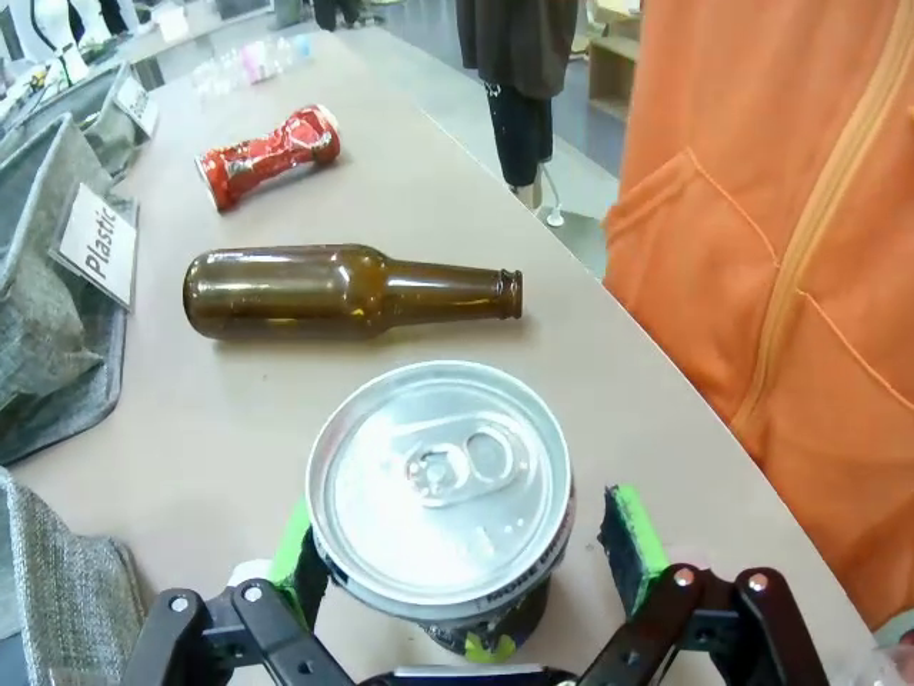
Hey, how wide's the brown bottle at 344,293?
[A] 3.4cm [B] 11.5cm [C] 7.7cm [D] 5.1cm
[D] 5.1cm
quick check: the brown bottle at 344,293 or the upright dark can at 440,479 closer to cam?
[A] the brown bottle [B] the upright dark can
[B] the upright dark can
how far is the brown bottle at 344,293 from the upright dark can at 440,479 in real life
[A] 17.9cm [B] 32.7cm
[A] 17.9cm
